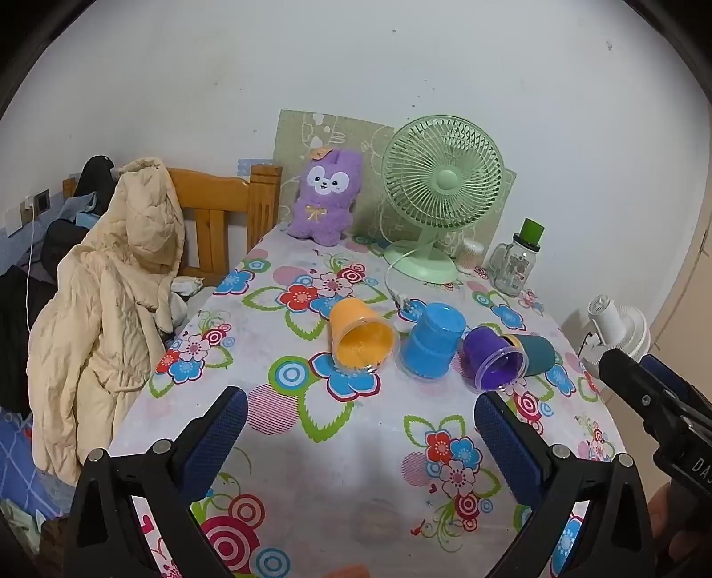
Input: What's the length of the vector from the purple cup seen at (492,358) to the teal cup seen at (539,356) (centimeters)? No need to be exact. Number only.
Output: 12
Input: What's the length of the vector from the purple plush seen at (323,198) to the point at (263,336) (centimeters)? No need to be exact. Number only.
Output: 33
Input: What's the length of the vector from the floral tablecloth seen at (356,467) to the point at (351,398) (centimeters)? No need to be exact. Number only.
Output: 8
Input: What's the length of the vector from the blue cup seen at (430,343) to the green desk fan seen at (438,196) (centimeters)? No need to be exact. Number only.
Output: 26
